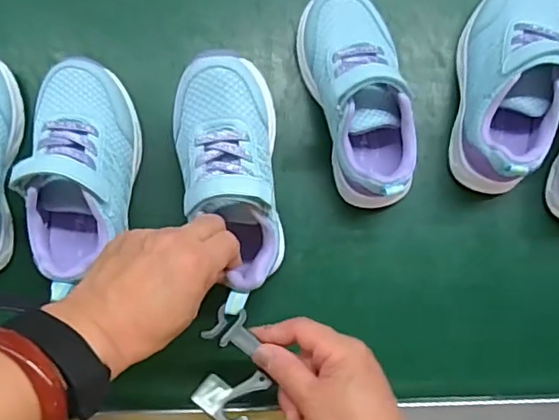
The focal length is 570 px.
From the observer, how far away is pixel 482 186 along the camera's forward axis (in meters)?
0.466

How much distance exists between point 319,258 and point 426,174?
0.110 m

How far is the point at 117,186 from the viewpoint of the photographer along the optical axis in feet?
1.358

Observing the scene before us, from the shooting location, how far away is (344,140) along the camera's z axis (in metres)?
0.417

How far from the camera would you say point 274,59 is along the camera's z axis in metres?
0.472

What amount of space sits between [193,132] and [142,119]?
0.083 meters

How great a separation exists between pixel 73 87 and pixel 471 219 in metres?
0.320

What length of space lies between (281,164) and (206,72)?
105mm

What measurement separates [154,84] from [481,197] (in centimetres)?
27.6

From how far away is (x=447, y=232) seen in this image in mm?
466

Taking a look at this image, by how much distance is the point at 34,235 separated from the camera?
0.398 metres

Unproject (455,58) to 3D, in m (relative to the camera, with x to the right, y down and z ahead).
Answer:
(0.143, -0.119, 0.483)

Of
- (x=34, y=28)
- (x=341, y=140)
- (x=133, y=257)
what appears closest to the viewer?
(x=133, y=257)

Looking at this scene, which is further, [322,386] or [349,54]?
[349,54]

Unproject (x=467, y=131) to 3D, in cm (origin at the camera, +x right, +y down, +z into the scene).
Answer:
(14.3, -5.7, 44.6)

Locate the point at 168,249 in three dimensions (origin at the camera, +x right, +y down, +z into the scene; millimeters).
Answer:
(-65, 24, 338)

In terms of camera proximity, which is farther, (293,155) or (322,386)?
(293,155)

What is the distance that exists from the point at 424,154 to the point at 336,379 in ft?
0.701

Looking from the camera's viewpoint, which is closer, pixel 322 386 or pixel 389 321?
pixel 322 386

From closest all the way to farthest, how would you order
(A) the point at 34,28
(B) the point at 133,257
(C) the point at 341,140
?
(B) the point at 133,257
(C) the point at 341,140
(A) the point at 34,28

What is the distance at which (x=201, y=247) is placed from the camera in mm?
346

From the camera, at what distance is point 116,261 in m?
0.340

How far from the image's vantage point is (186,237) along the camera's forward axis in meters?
0.346
